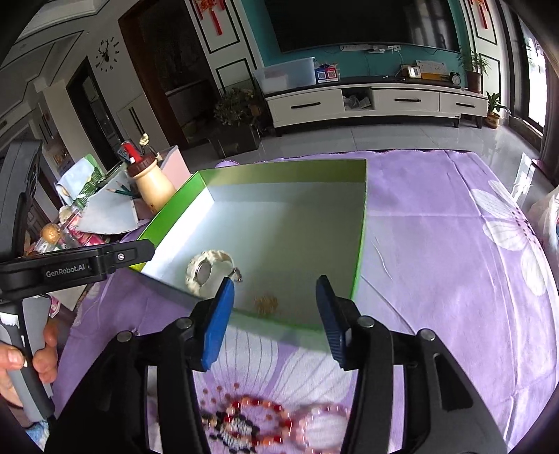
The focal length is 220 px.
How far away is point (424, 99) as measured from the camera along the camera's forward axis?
118.0 cm

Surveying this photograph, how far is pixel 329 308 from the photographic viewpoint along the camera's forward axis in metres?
0.09

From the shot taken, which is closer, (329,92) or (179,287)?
(179,287)

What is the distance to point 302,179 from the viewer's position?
292 millimetres

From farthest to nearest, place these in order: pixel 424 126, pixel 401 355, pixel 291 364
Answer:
pixel 424 126 → pixel 291 364 → pixel 401 355

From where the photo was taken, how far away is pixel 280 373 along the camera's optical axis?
16.4 cm

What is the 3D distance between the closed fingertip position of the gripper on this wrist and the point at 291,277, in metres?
0.11

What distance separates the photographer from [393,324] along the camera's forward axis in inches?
6.51

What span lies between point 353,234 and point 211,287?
0.18 metres

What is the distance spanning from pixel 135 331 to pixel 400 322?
326mm

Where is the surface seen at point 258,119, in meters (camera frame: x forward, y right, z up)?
(1.698, -0.160, 0.929)

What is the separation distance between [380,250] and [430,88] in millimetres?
1786

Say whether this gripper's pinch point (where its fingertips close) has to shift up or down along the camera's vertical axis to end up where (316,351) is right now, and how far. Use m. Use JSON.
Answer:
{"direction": "down", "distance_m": 0.078}

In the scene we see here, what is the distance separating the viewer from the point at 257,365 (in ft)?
0.57

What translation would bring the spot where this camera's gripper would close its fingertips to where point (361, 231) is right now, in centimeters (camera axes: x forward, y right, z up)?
(3.3, 6.7, 3.3)

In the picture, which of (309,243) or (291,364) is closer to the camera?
(291,364)

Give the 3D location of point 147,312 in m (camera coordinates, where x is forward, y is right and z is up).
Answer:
(0.250, -0.185, -0.121)

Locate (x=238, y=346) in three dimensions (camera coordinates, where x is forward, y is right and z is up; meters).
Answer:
(0.194, -0.039, -0.123)

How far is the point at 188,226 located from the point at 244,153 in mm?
1504

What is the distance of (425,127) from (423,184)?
1.61 m

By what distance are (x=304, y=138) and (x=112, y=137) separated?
331.6cm

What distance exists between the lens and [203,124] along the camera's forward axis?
3006 millimetres

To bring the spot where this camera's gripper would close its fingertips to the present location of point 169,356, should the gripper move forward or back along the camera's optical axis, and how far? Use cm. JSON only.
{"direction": "back", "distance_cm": 7.3}

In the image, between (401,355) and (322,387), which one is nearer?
(401,355)

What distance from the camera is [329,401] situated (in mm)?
133

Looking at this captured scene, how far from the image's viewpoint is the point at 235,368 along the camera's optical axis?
0.577 feet

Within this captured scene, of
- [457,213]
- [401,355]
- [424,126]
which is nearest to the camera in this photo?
[401,355]
